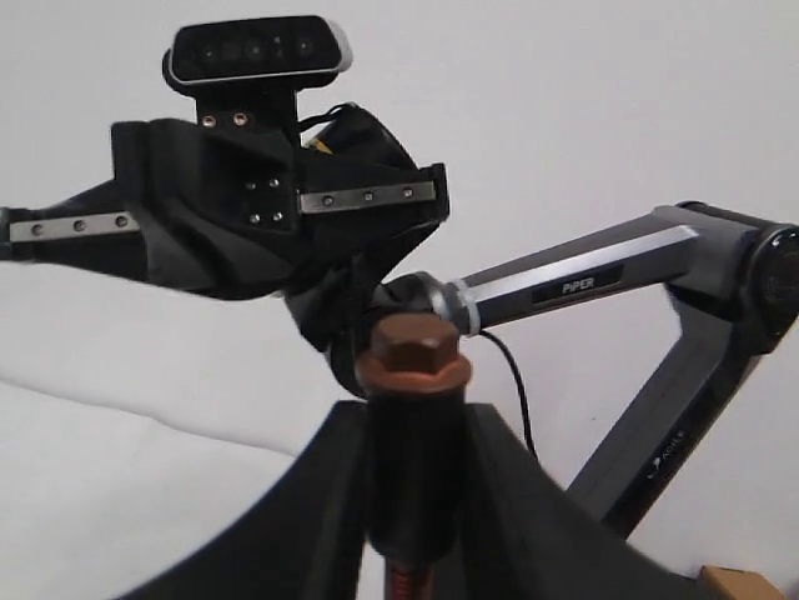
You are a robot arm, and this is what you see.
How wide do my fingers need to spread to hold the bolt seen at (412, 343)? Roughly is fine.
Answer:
1 centimetre
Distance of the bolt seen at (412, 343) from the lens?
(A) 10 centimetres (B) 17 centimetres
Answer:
(A) 10 centimetres
